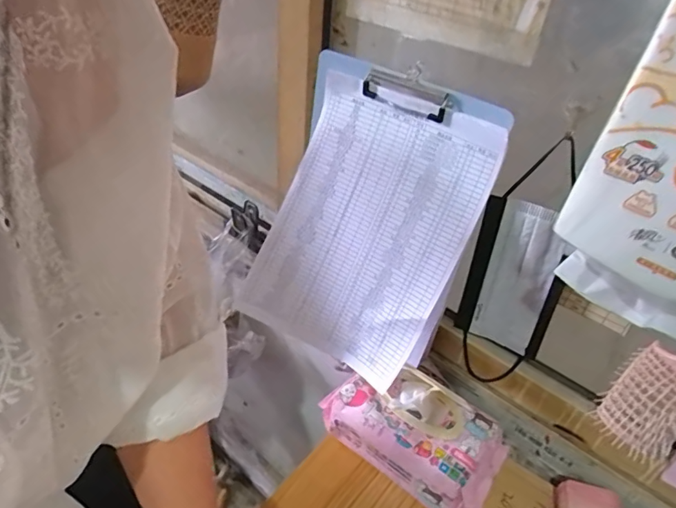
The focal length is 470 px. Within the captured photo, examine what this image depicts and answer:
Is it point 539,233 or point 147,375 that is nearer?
point 147,375

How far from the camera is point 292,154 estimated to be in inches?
23.76

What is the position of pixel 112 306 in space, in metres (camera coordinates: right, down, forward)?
(-0.126, 0.029, 0.263)

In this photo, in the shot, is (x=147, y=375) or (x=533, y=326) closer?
(x=147, y=375)

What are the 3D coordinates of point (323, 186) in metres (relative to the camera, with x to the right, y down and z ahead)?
(-0.016, -0.078, 0.539)

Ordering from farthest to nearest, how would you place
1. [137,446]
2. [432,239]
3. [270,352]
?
[270,352]
[432,239]
[137,446]

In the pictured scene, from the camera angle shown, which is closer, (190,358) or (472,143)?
(190,358)

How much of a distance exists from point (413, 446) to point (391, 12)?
1.432 ft

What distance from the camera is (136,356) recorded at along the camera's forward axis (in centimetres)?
28.2

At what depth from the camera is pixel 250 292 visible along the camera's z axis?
55.3 cm

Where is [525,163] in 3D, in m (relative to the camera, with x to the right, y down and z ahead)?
(0.195, -0.093, 0.487)

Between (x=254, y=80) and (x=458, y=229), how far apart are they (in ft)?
1.41

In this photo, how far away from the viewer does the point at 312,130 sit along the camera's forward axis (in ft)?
1.79

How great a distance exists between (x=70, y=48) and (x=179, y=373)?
0.751 feet

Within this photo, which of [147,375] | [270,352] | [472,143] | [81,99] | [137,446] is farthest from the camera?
[270,352]

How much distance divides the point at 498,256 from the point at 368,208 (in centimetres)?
14.8

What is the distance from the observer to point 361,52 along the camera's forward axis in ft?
1.68

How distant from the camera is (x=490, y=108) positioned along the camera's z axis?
435 mm

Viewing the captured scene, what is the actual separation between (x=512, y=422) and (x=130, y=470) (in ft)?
1.38

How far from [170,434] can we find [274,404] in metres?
0.57

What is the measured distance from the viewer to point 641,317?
0.34 meters

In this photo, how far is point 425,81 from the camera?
460 millimetres

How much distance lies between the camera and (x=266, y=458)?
41.99 inches
